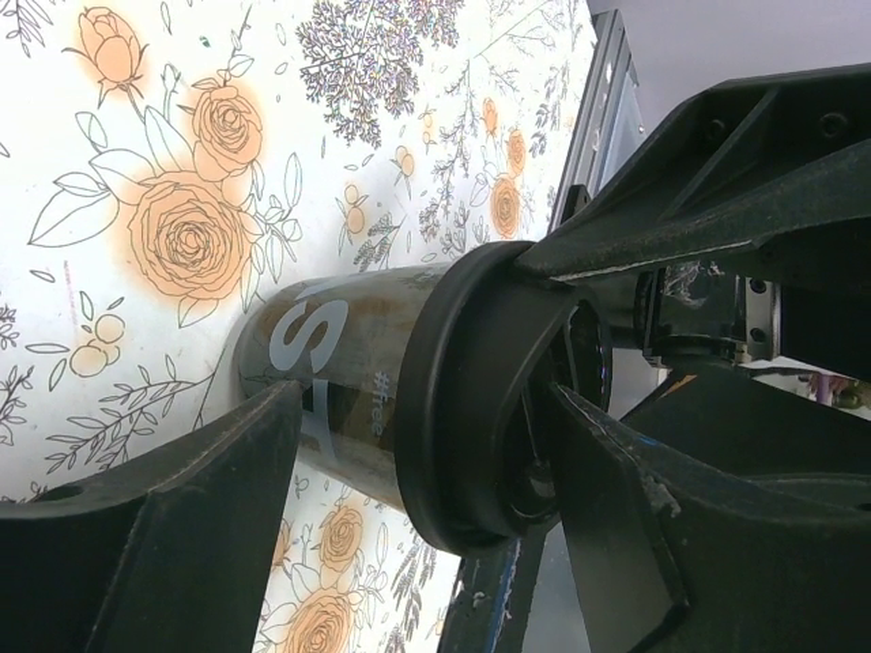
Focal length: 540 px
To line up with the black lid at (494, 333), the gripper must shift right.
